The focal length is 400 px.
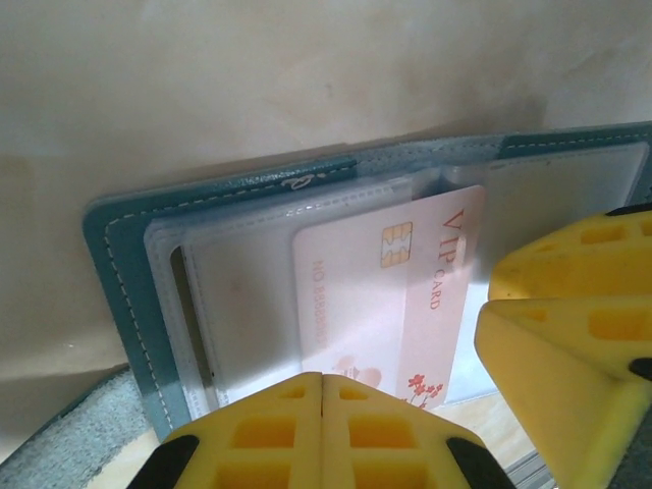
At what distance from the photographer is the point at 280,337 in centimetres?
9.6

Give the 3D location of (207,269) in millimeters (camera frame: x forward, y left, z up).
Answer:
(80, 22, -4)

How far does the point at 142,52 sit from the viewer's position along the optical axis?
6.7 centimetres

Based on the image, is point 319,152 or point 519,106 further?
point 519,106

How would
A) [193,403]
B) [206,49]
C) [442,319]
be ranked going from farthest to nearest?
[442,319] > [193,403] > [206,49]

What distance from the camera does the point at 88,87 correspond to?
65mm

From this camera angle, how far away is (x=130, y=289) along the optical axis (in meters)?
0.080

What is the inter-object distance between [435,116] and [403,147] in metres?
0.012

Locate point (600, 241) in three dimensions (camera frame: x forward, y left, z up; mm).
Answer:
(107, -76, 2)

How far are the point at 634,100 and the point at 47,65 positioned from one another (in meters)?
0.169

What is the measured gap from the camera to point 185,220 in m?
0.077

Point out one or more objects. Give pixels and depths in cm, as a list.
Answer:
- pale pink credit card (388, 294): 10.4 cm
- teal card holder (112, 255): 7.6 cm

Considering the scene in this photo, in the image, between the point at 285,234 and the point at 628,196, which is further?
the point at 628,196

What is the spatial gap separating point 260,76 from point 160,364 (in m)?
0.065

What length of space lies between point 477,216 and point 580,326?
0.037 m

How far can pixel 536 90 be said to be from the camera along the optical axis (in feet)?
0.369

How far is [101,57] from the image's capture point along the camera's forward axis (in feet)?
0.211

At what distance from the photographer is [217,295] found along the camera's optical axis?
0.275 feet
